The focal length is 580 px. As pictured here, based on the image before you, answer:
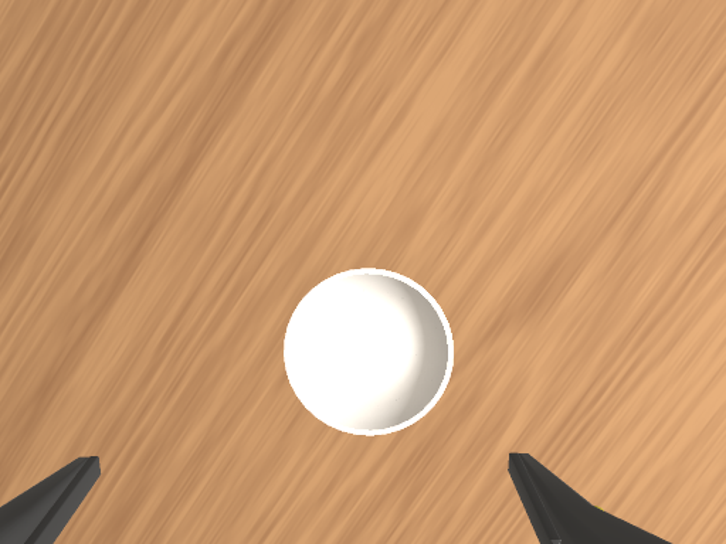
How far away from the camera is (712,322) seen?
339 mm

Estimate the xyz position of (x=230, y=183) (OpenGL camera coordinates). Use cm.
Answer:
(-7.9, 5.3, -34.2)

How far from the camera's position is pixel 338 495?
356 millimetres

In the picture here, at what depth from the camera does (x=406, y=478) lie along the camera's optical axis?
0.354 metres

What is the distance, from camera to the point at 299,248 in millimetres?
344

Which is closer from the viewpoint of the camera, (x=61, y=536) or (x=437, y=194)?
(x=437, y=194)

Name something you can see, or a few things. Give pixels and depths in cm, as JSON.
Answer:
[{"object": "bowl", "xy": [369, 352], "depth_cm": 34.4}]

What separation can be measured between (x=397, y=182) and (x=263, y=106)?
0.090 meters

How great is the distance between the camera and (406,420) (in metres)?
0.327

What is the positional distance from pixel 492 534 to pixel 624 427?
0.104 m

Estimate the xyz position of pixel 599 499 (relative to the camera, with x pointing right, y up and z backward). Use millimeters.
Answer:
(144, -138, -351)

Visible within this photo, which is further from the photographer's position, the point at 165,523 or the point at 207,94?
the point at 165,523

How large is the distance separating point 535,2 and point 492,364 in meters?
0.211

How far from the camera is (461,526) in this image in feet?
1.165

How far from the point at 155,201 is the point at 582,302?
26.1cm

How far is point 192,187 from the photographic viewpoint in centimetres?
34.3

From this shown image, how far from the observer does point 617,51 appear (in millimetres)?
328
